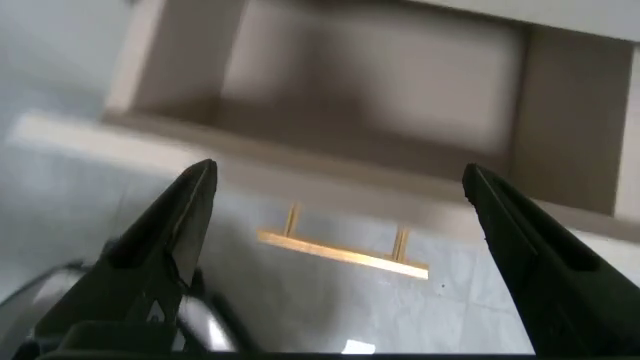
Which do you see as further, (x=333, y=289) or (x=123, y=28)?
(x=333, y=289)

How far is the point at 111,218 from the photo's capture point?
70.7 centimetres

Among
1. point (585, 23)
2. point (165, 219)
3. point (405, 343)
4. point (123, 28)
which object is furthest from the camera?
point (405, 343)

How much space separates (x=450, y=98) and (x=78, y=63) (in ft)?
1.523

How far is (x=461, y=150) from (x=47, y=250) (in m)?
0.849

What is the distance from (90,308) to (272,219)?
2.125 ft

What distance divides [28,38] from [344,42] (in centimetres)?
36.1

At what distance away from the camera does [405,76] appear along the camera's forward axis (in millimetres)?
386

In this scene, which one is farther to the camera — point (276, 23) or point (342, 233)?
point (342, 233)

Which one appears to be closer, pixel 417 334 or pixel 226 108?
pixel 226 108

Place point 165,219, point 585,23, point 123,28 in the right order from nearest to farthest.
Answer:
1. point 165,219
2. point 585,23
3. point 123,28

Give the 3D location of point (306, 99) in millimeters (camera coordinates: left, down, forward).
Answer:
(14, -92, 382)

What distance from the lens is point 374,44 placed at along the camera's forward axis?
1.291 feet

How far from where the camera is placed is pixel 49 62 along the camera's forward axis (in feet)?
1.411

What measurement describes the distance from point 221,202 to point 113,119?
496 millimetres

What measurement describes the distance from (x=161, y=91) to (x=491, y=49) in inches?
14.01

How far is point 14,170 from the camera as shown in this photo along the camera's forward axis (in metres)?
0.731

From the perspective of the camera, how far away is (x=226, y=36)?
0.354 meters

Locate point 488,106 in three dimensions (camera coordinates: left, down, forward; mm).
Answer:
(-193, -82, 369)

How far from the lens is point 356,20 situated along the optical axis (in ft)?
1.296

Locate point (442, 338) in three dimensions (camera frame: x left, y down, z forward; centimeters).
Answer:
(-25.3, 32.7, 65.8)

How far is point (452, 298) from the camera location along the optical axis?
2.190 ft

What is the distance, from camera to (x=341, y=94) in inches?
15.10
